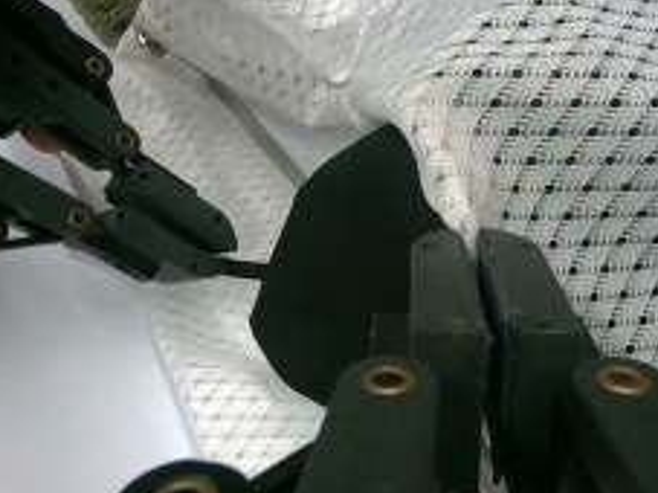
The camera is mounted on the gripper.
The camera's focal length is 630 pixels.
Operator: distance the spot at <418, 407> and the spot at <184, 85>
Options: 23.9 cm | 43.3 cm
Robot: 23.9 cm
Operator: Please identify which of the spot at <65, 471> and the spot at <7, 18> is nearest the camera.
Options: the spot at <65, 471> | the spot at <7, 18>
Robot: the spot at <7, 18>
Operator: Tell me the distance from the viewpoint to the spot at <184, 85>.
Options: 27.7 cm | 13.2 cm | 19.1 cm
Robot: 27.7 cm
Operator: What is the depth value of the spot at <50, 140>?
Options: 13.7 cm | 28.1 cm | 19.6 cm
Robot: 19.6 cm
